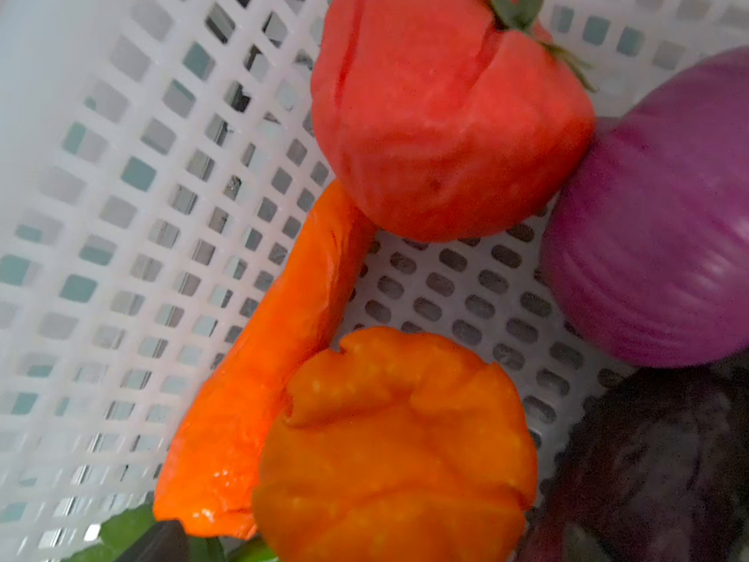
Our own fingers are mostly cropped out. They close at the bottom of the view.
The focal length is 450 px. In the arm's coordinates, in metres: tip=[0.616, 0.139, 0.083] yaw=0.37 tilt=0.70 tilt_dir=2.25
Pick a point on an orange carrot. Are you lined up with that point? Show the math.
Orange carrot: at (269, 366)
Going straight down, the gripper lands at: (366, 553)
Offset right in the image ≈ -0.039 m
Offset up in the image ≈ 0.039 m
Image right, in the arm's axes = (cos(yaw), sin(yaw)) = (cos(0.37), sin(0.37)) = (0.932, 0.362)
Image up, in the arm's axes = (-sin(yaw), cos(yaw)) = (-0.362, 0.932)
Move = offset right × image right + offset up × image up = -0.039 × (0.932, 0.362) + 0.039 × (-0.362, 0.932) = (-0.050, 0.022) m
New position = tip + move = (0.616, 0.139) + (-0.050, 0.022) = (0.566, 0.161) m
Distance to move = √((-0.050)² + 0.022²) = 0.055 m
Lined up (within 0.02 m)? 0.055 ≥ 0.02, so no
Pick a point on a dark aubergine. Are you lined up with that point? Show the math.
Dark aubergine: at (670, 463)
Going straight down, the gripper lands at: (366, 553)
Offset right in the image ≈ 0.066 m
Offset up in the image ≈ 0.016 m
Image right, in the arm's axes = (cos(yaw), sin(yaw)) = (cos(0.37), sin(0.37)) = (0.932, 0.362)
Image up, in the arm's axes = (-sin(yaw), cos(yaw)) = (-0.362, 0.932)
Move = offset right × image right + offset up × image up = 0.066 × (0.932, 0.362) + 0.016 × (-0.362, 0.932) = (0.056, 0.039) m
New position = tip + move = (0.616, 0.139) + (0.056, 0.039) = (0.672, 0.178) m
Distance to move = √(0.056² + 0.039²) = 0.068 m
Lined up (within 0.02 m)? 0.068 ≥ 0.02, so no
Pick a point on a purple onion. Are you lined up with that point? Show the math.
Purple onion: at (719, 206)
Going straight down, the gripper lands at: (366, 553)
Offset right in the image ≈ 0.070 m
Offset up in the image ≈ 0.063 m
Image right, in the arm's axes = (cos(yaw), sin(yaw)) = (cos(0.37), sin(0.37)) = (0.932, 0.362)
Image up, in the arm's axes = (-sin(yaw), cos(yaw)) = (-0.362, 0.932)
Move = offset right × image right + offset up × image up = 0.070 × (0.932, 0.362) + 0.063 × (-0.362, 0.932) = (0.042, 0.084) m
New position = tip + move = (0.616, 0.139) + (0.042, 0.084) = (0.658, 0.223) m
Distance to move = √(0.042² + 0.084²) = 0.094 m
Lined up (within 0.02 m)? 0.094 ≥ 0.02, so no
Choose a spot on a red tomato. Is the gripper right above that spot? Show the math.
Red tomato: at (443, 83)
Going straight down, the gripper lands at: (366, 553)
Offset right in the image ≈ 0.021 m
Offset up in the image ≈ 0.092 m
Image right, in the arm's axes = (cos(yaw), sin(yaw)) = (cos(0.37), sin(0.37)) = (0.932, 0.362)
Image up, in the arm's axes = (-sin(yaw), cos(yaw)) = (-0.362, 0.932)
Move = offset right × image right + offset up × image up = 0.021 × (0.932, 0.362) + 0.092 × (-0.362, 0.932) = (-0.014, 0.093) m
New position = tip + move = (0.616, 0.139) + (-0.014, 0.093) = (0.602, 0.232) m
Distance to move = √((-0.014)² + 0.093²) = 0.094 m
Lined up (within 0.02 m)? 0.094 ≥ 0.02, so no
